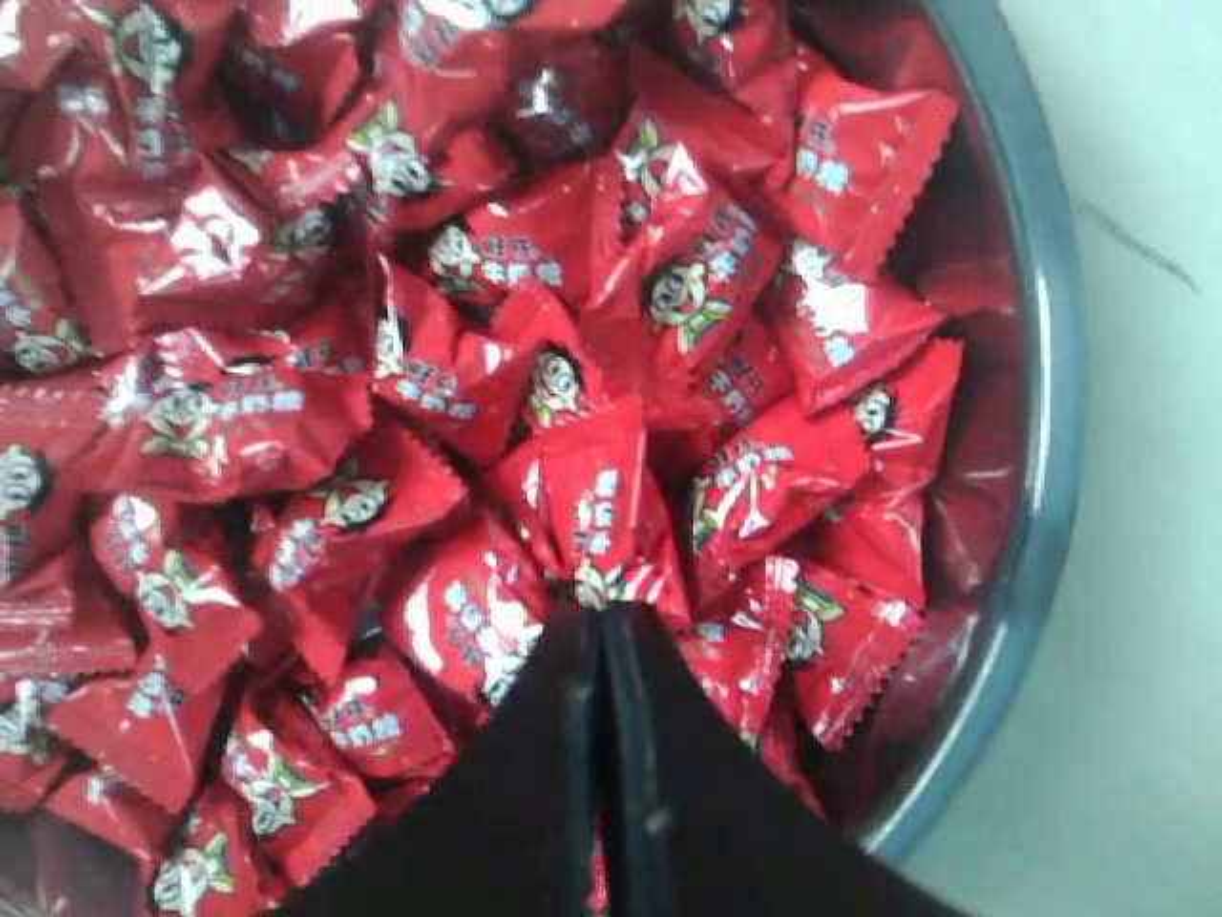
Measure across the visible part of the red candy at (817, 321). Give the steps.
Real size ~ 2.3 cm
Endpoints: (776, 292), (886, 371)
Size in the image = sqrt((886 - 776)**2 + (371 - 292)**2) = 135 px
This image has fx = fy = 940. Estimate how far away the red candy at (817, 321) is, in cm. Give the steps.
Distance from the camera = focal length * real size / size in the image = 940 * 2.3 / 135 = 16.0 cm
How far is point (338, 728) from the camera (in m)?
0.179
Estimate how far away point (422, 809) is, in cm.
7.2
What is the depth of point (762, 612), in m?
0.166
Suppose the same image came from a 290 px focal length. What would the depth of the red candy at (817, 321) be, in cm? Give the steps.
Distance from the camera = focal length * real size / size in the image = 290 * 2.3 / 135 = 4.9 cm
